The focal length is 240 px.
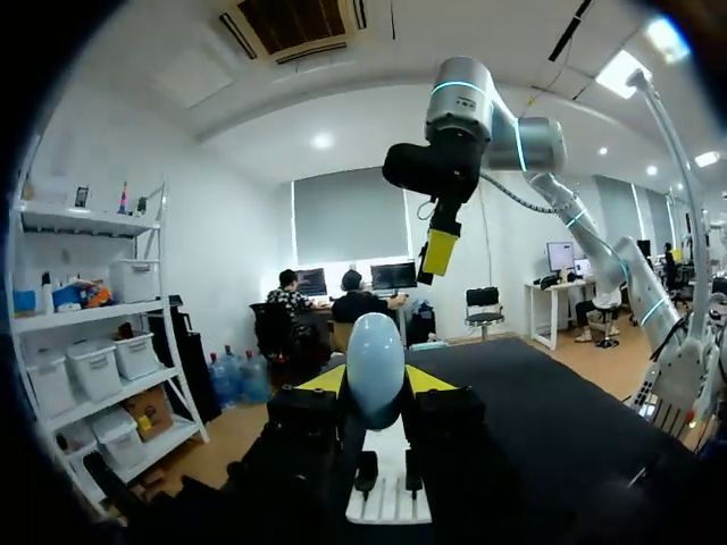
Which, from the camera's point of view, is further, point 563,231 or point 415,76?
point 563,231

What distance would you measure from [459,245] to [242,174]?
9.478ft

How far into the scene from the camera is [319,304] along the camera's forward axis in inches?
101.68

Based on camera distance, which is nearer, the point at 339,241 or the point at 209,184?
the point at 209,184

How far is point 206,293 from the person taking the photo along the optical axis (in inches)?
72.66

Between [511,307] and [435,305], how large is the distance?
1.018m

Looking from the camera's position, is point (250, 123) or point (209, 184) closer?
point (250, 123)

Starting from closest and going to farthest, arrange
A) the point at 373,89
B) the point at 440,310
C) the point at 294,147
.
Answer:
the point at 373,89
the point at 294,147
the point at 440,310

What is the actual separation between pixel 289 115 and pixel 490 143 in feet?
6.845

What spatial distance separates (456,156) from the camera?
232mm

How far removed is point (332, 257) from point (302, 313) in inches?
39.27

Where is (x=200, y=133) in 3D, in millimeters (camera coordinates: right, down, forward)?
(-1700, -1402, 1546)

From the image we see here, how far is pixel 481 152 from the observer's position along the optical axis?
25.0 cm

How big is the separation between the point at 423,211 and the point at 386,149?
3.038 feet

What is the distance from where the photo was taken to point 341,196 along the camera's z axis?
310.5cm

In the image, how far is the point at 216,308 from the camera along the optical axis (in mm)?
1963

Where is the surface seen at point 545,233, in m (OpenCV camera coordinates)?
(2.264, -0.581, 2.549)

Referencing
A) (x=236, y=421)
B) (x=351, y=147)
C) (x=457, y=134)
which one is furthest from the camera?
(x=351, y=147)

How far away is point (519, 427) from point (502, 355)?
0.348m

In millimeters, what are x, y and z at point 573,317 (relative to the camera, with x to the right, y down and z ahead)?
(2809, 571, 2498)

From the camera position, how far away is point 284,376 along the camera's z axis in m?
2.116

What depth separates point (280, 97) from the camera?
4.746ft

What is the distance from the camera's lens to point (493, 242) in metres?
2.856
